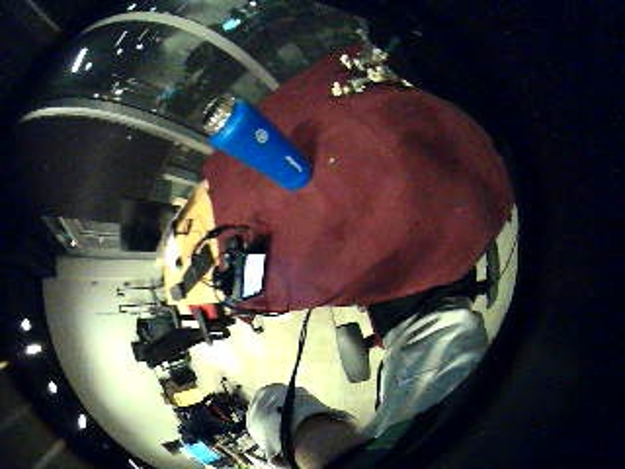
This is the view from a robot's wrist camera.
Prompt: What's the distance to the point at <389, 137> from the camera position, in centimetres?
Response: Estimated at 24 cm.

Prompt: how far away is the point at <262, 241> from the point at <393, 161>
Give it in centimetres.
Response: Best guess: 39 cm.

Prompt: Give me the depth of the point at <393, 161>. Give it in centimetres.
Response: Its depth is about 24 cm.

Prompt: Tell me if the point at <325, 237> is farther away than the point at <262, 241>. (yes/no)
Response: No

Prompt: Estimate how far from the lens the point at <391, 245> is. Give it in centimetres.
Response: I'd estimate 25 cm.

